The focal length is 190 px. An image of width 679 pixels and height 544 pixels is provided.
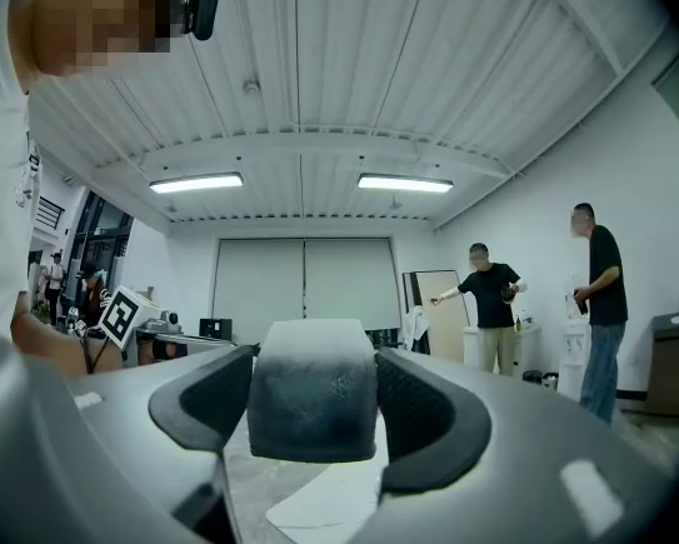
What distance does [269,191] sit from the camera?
2.58 m

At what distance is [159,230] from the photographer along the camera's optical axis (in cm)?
280.8

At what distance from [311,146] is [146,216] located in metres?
3.43

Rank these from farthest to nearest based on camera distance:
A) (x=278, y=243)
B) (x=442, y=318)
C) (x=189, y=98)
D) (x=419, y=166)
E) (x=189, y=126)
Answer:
(x=278, y=243)
(x=442, y=318)
(x=419, y=166)
(x=189, y=126)
(x=189, y=98)

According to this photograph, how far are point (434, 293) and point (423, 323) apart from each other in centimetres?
86.2

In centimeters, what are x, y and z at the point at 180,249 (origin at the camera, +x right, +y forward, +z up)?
(-330.9, 312.7, 42.3)

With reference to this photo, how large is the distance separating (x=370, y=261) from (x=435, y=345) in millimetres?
1968

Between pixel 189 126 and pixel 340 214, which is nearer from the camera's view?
pixel 189 126

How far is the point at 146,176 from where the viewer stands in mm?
1416

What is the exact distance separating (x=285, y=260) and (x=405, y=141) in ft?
9.42

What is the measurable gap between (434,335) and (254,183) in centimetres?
371.2

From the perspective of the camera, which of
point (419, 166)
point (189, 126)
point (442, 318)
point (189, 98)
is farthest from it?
point (442, 318)

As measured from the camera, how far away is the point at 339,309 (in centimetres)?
361.5

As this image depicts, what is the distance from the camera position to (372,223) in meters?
3.81

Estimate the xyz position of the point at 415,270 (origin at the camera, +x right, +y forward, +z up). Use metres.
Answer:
(1.554, 3.763, 0.013)

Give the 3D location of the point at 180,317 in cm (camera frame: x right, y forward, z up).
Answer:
(-307.6, 292.9, -95.6)

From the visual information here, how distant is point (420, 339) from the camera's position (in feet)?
10.27

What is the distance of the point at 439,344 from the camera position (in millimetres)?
2969

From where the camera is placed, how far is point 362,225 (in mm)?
3775

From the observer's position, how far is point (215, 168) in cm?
186.0

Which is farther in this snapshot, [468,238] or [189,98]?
[468,238]

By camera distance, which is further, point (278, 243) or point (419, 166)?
point (278, 243)

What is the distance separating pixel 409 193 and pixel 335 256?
182.5 centimetres
